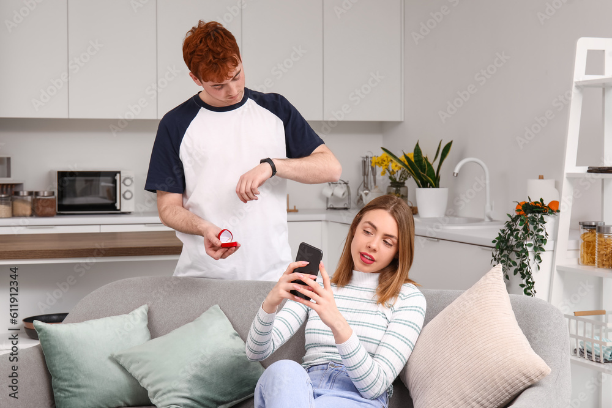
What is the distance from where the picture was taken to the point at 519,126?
3.00 metres

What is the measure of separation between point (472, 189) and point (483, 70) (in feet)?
2.30

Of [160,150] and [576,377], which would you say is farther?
[576,377]

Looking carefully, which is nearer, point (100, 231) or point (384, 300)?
point (384, 300)

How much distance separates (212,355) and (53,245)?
1.12 metres

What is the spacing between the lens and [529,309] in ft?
4.80

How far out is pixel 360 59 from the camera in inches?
162

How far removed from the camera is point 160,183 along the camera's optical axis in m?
1.74

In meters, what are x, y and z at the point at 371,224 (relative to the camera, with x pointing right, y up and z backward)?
(0.18, -0.05, -1.54)

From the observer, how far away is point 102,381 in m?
1.62

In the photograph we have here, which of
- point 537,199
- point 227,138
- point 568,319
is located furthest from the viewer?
point 537,199

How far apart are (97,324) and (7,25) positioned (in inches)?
106

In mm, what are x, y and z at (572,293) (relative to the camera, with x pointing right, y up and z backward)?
(1063, -356, -2260)

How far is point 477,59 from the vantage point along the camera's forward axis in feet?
11.0

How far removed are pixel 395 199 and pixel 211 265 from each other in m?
0.64

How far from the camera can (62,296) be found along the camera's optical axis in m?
3.49

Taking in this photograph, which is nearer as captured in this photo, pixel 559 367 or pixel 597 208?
pixel 559 367

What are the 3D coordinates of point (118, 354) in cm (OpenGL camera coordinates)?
(-55, -44, -165)

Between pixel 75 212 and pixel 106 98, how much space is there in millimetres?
777

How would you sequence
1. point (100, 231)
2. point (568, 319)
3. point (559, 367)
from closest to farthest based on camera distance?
point (559, 367) → point (568, 319) → point (100, 231)

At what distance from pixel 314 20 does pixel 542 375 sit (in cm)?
331

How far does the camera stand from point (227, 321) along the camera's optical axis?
5.73 ft

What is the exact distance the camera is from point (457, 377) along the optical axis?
4.22 ft
